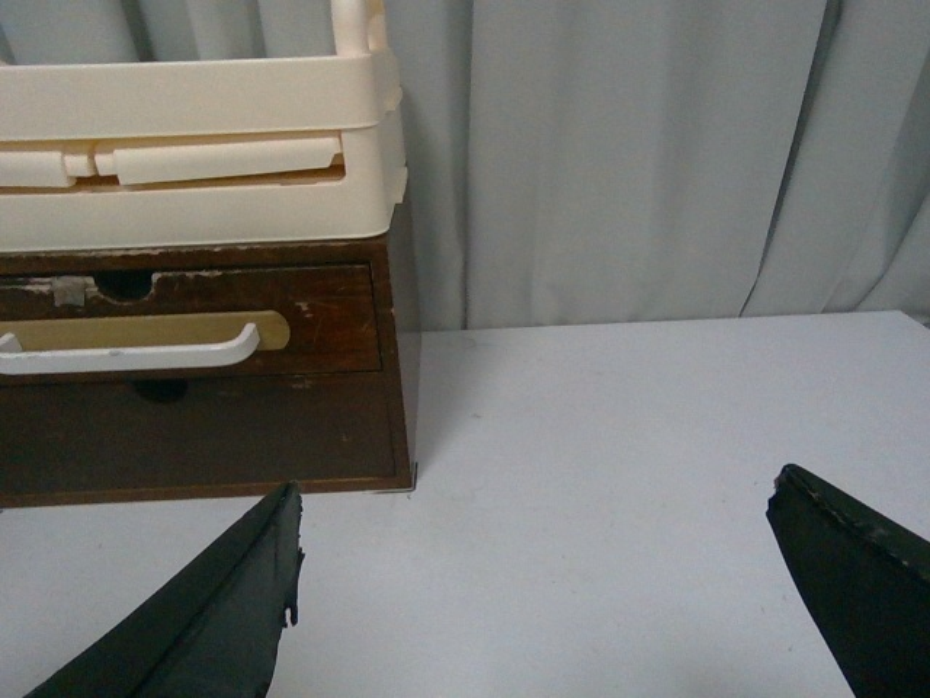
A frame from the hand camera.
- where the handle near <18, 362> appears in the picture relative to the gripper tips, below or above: above
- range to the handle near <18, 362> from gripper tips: 39.3 cm
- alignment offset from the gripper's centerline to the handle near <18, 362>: 29.2 cm left, 11.6 cm down
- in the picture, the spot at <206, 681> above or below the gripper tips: below
